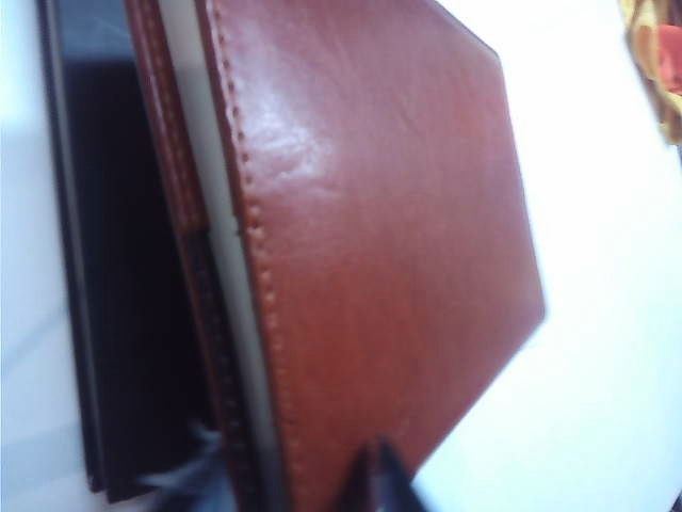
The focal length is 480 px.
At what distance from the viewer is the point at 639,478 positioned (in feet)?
1.434

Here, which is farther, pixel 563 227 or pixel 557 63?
pixel 557 63

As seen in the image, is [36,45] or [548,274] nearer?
[36,45]

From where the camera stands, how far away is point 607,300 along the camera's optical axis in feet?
1.426

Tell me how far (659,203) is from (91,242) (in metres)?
0.618

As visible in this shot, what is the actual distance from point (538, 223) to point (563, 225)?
1.60 inches

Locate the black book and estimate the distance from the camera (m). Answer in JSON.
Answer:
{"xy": [116, 299], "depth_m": 0.148}

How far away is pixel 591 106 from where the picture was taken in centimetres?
46.4

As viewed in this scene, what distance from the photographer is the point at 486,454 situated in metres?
0.283

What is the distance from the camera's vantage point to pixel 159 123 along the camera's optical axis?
0.095m

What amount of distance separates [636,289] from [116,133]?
495 mm

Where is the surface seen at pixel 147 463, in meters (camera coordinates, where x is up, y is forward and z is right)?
(-0.063, 0.149, -0.062)

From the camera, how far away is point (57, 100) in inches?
5.85

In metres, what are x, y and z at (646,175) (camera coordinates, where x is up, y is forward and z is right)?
(0.093, 0.553, 0.337)

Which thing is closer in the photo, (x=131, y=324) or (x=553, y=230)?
(x=131, y=324)

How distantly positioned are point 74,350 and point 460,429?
0.660 ft

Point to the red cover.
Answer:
(394, 246)

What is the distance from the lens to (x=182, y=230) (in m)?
0.095

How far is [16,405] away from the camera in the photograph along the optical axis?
135 mm
